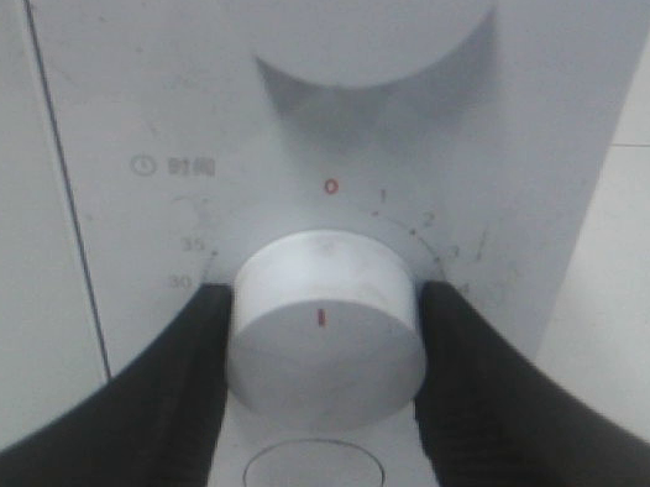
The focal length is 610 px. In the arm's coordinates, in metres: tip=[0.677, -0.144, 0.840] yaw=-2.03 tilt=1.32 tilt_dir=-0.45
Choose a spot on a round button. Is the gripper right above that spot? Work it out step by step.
Round button: at (313, 469)
Spot straight below the gripper: (319, 326)
Gap right in the image: about 0.000 m
Gap up in the image: about 0.002 m
Image right, in the arm's axes = (cos(yaw), sin(yaw)) = (cos(-2.03), sin(-2.03)) = (-0.443, -0.896)
Image up, in the arm's axes = (-sin(yaw), cos(yaw)) = (0.896, -0.443)
Move = gap right * image right + gap up * image up = 0.000 * (-0.443, -0.896) + 0.002 * (0.896, -0.443) = (0.002, -0.001) m
New position = tip + move = (0.677, -0.144) + (0.002, -0.001) = (0.679, -0.145) m
Distance to move = sqrt(0.002^2 + (-0.001)^2) = 0.002 m
Lined up (within 0.02 m)? 0.002 < 0.02, so yes
